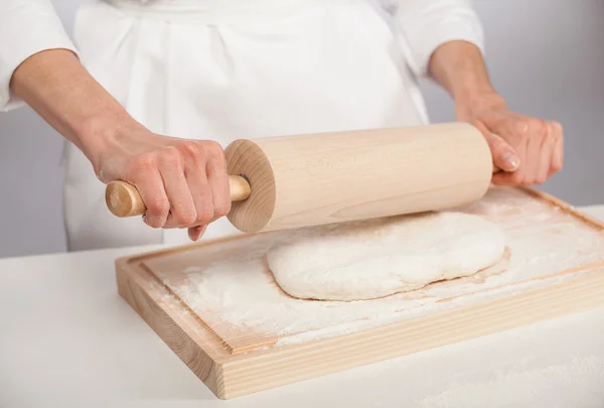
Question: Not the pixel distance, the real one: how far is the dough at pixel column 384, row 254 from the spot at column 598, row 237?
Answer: 0.23m

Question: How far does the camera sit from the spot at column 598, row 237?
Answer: 1.31m

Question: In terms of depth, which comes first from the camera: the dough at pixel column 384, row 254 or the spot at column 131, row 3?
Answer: the dough at pixel column 384, row 254

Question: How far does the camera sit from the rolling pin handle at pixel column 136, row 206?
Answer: 1.11m

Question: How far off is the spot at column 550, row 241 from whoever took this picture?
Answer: 1.29m

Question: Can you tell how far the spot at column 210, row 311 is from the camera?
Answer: 1.16m

